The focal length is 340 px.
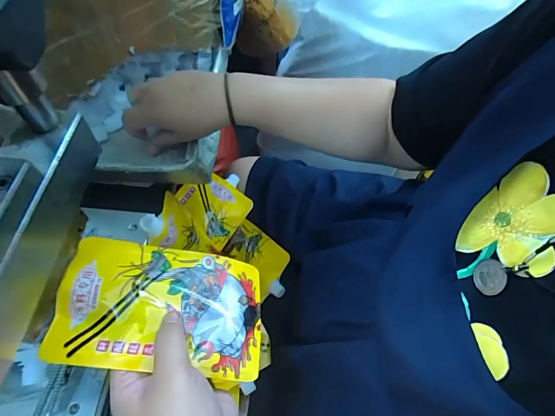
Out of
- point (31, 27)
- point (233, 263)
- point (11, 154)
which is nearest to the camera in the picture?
point (31, 27)

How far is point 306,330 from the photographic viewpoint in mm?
403

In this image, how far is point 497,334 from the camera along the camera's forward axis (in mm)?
224

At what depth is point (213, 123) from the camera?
38.3 cm

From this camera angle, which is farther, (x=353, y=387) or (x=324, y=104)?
(x=324, y=104)

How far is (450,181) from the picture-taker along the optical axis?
0.283m

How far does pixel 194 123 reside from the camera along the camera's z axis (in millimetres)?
380

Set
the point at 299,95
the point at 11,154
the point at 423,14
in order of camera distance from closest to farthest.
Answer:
the point at 11,154
the point at 299,95
the point at 423,14

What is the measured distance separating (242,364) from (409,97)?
323 millimetres

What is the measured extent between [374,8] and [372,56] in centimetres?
10.4

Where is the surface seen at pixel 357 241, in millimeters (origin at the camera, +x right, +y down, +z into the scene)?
(92, 38, 391)

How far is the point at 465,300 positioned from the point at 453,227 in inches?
2.14

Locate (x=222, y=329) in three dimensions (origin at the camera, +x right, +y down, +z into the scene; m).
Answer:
(-0.049, 0.107, 0.303)

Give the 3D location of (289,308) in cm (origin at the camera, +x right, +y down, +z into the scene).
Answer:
(1.7, 14.1, 48.0)

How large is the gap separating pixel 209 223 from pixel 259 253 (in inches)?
3.77

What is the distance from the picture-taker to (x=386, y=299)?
0.936 feet

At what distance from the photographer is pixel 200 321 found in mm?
303

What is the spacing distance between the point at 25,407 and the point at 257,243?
0.344 meters

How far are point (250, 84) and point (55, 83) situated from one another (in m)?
0.203

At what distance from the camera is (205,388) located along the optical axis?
0.863 ft

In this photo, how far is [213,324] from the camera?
30.3cm

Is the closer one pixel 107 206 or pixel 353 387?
pixel 353 387

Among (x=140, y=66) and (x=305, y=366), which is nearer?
(x=305, y=366)
